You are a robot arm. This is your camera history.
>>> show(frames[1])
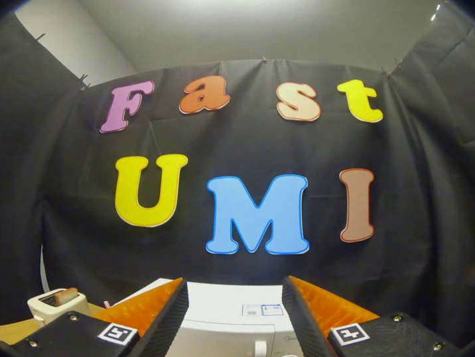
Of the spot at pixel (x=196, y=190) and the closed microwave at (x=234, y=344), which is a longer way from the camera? the spot at pixel (x=196, y=190)
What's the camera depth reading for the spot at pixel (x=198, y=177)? about 29.6 inches
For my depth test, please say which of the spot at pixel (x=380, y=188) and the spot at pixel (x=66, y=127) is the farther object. the spot at pixel (x=66, y=127)
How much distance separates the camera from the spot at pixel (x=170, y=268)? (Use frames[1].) about 26.1 inches
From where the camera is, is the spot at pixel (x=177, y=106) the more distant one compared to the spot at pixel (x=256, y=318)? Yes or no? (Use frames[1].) yes
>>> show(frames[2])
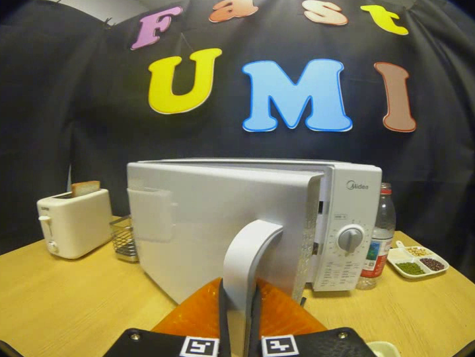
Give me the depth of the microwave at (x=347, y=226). about 10.4 inches
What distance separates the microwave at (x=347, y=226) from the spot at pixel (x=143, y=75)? about 35.7 inches
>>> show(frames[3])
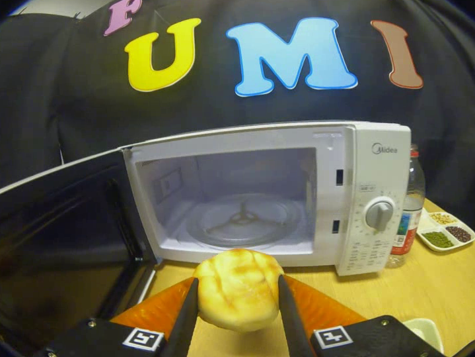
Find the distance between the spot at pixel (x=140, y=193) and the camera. about 10.9 inches
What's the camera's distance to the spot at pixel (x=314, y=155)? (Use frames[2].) about 24.6 inches
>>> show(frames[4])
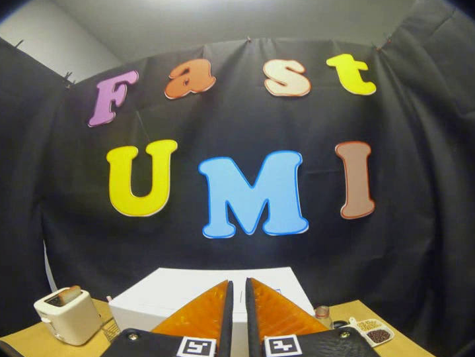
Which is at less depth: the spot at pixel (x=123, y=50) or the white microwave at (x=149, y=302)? the white microwave at (x=149, y=302)
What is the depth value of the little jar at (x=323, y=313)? about 19.1 inches
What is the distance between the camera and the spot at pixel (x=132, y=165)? about 29.4 inches
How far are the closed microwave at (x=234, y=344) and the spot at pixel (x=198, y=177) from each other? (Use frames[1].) about 23.7 inches
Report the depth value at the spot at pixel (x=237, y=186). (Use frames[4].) about 27.0 inches
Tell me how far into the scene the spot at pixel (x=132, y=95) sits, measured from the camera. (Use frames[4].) about 32.7 inches
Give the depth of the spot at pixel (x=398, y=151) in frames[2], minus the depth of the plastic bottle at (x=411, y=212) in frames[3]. 13.0 inches
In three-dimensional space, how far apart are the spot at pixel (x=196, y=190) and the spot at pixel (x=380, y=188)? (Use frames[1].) about 26.4 inches
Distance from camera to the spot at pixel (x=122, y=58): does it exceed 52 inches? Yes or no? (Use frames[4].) yes
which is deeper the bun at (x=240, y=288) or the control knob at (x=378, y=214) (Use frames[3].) the control knob
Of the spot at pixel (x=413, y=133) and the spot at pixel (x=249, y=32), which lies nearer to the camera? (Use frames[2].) the spot at pixel (x=413, y=133)
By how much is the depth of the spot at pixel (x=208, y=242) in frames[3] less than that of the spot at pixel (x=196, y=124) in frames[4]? 16.9 inches
